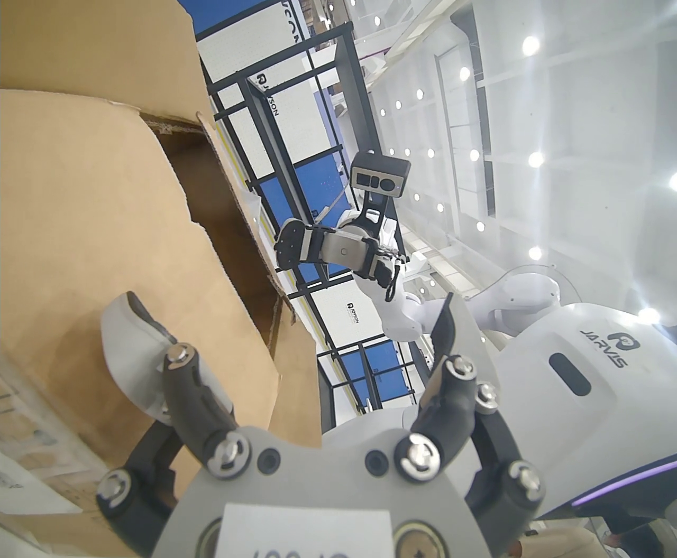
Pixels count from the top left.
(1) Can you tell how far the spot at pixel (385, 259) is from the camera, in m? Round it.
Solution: 0.3 m.
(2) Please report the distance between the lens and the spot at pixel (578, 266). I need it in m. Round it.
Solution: 3.9 m.
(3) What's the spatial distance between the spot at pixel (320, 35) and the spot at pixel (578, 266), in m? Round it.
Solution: 5.3 m.
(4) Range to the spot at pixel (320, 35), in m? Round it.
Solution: 0.7 m.
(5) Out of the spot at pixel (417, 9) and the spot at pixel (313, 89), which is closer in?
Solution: The spot at pixel (313, 89).
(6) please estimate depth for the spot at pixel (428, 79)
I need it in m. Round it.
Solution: 5.1 m.
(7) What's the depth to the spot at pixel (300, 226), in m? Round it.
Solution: 0.3 m.
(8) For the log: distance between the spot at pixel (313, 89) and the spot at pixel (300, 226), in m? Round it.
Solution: 2.8 m.
